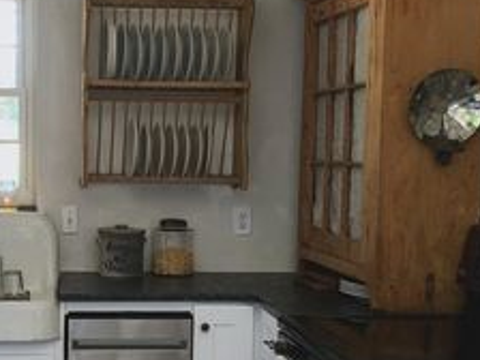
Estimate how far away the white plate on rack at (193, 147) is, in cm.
368.6
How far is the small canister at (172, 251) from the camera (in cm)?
370.7
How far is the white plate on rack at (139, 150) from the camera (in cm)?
369.6
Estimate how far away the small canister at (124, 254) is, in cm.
361.5
